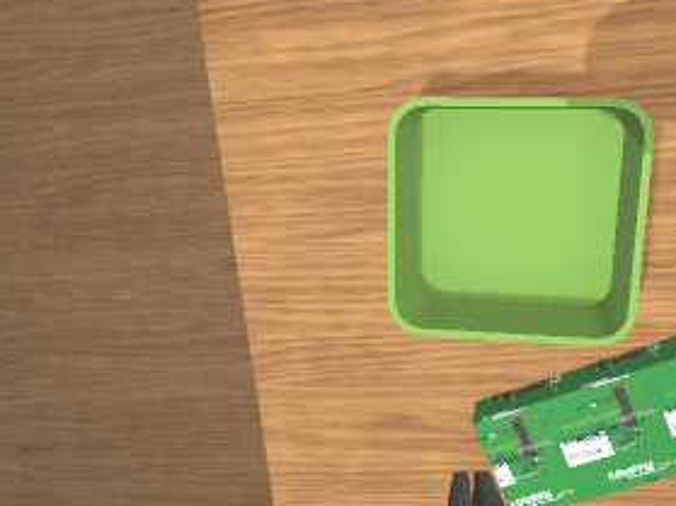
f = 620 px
pixel <25, 451> camera depth (millimeters)	1891
pixel <354, 175> minus pixel <619, 393> depth (millimeters)	65
relative depth pixel <39, 284> wrt the bin near <517, 216> (millimeters)	1293
more distant: the box near <623, 422> or pixel <153, 146>	pixel <153, 146>
pixel <505, 388> depth value (millimeters)	492
pixel <187, 15> camera distance (millimeters)	1481
spatial distance the bin near <517, 216> to the box near <623, 422> (millimeters)	173
